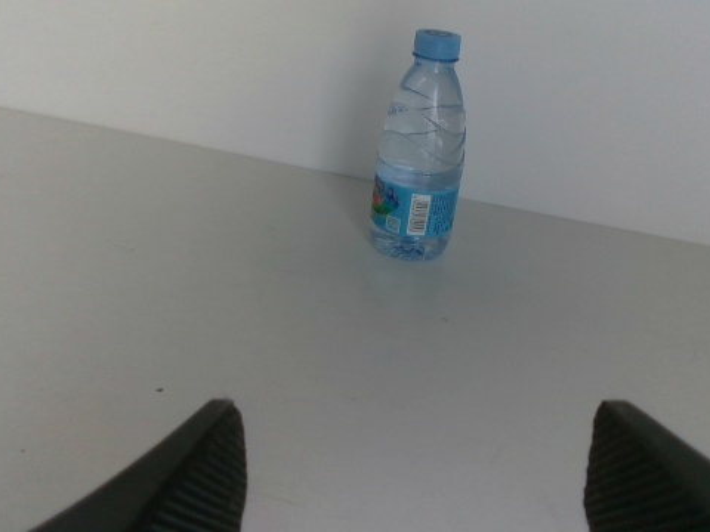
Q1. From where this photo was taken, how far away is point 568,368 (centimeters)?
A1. That's 42.1 centimeters.

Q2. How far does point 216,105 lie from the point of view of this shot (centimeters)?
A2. Roughly 65.6 centimeters from the viewpoint.

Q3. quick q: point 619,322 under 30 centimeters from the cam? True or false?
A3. False

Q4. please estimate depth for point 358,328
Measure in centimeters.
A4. 43.5 centimeters or so.

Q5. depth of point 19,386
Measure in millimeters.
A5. Its depth is about 352 millimeters.

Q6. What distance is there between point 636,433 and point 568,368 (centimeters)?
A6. Close to 33.9 centimeters.

